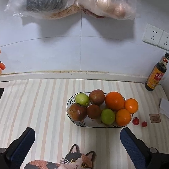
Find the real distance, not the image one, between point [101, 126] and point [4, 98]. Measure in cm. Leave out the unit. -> 50
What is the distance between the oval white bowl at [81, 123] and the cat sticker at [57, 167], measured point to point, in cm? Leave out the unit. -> 19
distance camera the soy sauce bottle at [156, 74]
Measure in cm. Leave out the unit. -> 44
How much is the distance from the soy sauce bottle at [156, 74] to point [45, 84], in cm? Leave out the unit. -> 57
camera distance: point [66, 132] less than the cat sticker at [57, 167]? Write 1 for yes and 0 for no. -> 0
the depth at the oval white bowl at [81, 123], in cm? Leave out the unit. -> 37
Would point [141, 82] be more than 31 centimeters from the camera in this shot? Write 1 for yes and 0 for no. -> 1
